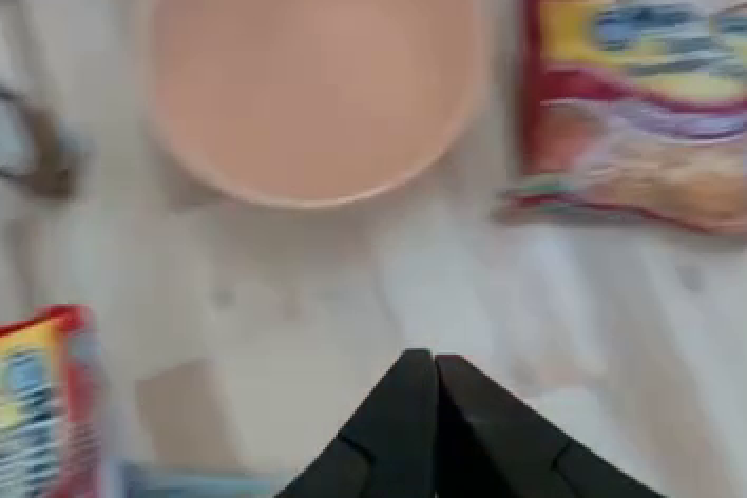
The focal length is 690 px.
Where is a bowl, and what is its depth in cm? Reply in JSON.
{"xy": [313, 68], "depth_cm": 35.4}
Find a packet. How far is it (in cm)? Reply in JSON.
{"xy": [657, 104], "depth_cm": 30.1}
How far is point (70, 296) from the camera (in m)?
0.347
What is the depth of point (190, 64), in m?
0.319
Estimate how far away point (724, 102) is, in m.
0.297
